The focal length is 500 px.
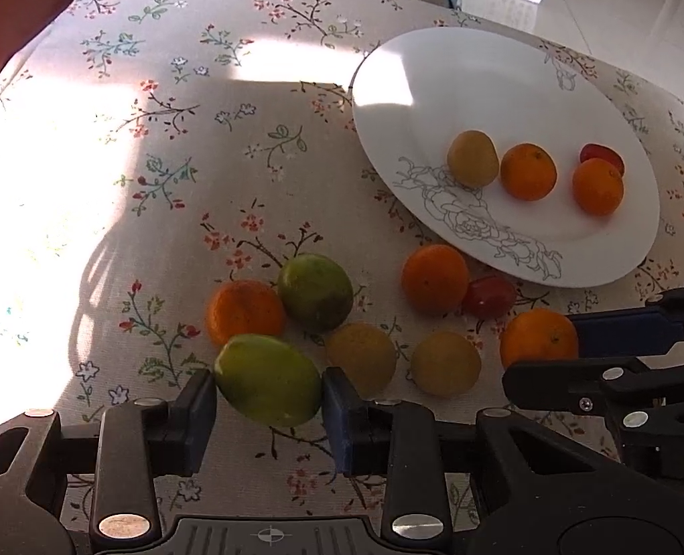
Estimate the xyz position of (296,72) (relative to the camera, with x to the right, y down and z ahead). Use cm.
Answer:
(-2.6, -12.7, 29.1)

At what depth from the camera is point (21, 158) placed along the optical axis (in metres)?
0.232

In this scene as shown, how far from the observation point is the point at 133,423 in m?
0.091

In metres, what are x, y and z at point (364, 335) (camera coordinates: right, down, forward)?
(0.009, 0.022, 0.192)

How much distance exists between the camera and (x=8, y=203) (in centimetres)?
21.8

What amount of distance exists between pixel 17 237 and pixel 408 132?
0.705ft

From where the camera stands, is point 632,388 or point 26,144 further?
point 26,144

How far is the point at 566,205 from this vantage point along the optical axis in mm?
267

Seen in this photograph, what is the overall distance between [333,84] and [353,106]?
0.127 feet

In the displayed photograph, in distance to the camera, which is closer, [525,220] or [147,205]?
[147,205]

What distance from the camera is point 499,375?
21.5 centimetres

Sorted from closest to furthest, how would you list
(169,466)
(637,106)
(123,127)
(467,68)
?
1. (169,466)
2. (123,127)
3. (467,68)
4. (637,106)

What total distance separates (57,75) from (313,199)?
18.8 centimetres

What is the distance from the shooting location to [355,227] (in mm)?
243

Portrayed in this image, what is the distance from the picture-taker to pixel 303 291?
0.197m

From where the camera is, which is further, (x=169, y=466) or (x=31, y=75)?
(x=31, y=75)

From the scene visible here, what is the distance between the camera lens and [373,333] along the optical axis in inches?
7.64

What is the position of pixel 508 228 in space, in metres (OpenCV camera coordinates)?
(0.087, -0.025, 0.250)

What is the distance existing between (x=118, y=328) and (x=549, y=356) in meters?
0.175

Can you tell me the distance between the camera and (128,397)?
0.183m

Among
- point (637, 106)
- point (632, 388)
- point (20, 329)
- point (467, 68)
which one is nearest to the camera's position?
point (632, 388)

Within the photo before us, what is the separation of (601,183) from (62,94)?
0.320m

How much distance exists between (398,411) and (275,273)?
13.0 cm
